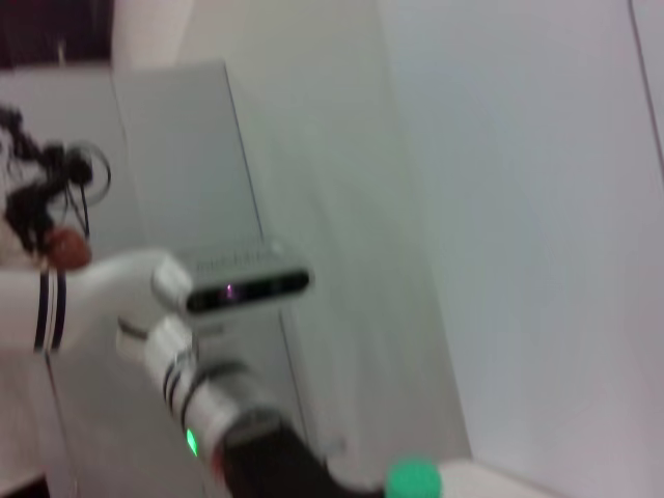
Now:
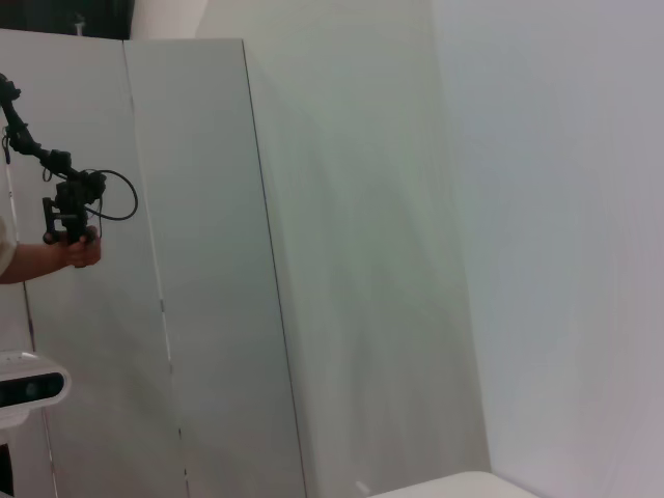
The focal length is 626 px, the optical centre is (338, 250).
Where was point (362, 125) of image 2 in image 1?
[341, 143]
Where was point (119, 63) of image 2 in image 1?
[109, 94]
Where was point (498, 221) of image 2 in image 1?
[458, 235]
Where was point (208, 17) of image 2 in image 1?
[188, 39]
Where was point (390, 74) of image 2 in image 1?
[362, 99]
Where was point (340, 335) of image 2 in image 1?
[336, 335]
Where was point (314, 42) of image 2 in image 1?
[292, 67]
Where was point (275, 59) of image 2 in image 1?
[256, 82]
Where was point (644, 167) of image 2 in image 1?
[561, 194]
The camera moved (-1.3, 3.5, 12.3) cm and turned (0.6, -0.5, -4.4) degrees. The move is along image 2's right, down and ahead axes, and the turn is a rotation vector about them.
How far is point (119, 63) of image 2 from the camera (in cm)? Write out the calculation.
Match in image 1: (109, 94)
Lens distortion: small
Corrected for the turn = (109, 94) rotated by (-0.6, 0.5, 4.4) degrees = (128, 85)
Shift in y = 85 - 63 = 22 px
Pixels from centre = 85 - 250 = -165 px
Depth = (focal length · move down - pixels from centre · move ahead) / shift = (626 · 3.5 - (-165) · 12.3) / 22 = (2191 - (-2029.5)) / 22 = 4220.5 / 22 = 191.8 cm
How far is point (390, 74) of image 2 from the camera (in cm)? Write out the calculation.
Match in image 1: (362, 99)
Lens distortion: small
Corrected for the turn = (362, 99) rotated by (-0.6, 0.5, 4.4) degrees = (379, 108)
Shift in y = 108 - 74 = 34 px
Pixels from centre = 108 - 250 = -142 px
Depth = (focal length · move down - pixels from centre · move ahead) / shift = (626 · 3.5 - (-142) · 12.3) / 34 = (2191 - (-1746.6)) / 34 = 3937.6 / 34 = 115.8 cm
